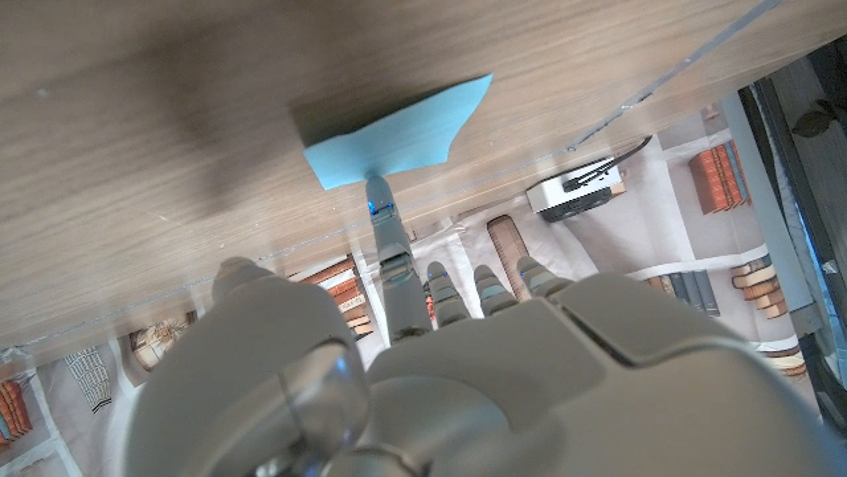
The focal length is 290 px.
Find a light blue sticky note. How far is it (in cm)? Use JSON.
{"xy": [401, 143], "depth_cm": 14.1}
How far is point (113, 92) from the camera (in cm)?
6.5
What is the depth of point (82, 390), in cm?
58.4
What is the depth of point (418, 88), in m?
0.105
